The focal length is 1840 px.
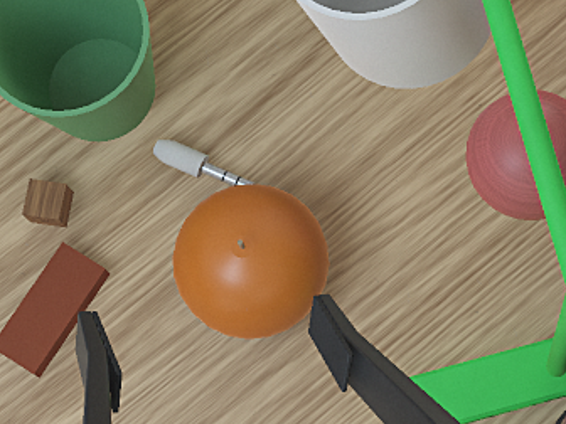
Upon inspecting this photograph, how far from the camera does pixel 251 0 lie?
3.294 ft

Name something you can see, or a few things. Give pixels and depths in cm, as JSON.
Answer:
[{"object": "ball", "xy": [511, 164], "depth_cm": 76.3}, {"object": "block", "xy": [51, 310], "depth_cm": 96.2}]

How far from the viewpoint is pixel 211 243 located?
90.4cm

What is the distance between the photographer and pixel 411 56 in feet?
2.764

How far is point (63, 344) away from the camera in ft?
3.189

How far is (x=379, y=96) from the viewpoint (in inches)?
38.77
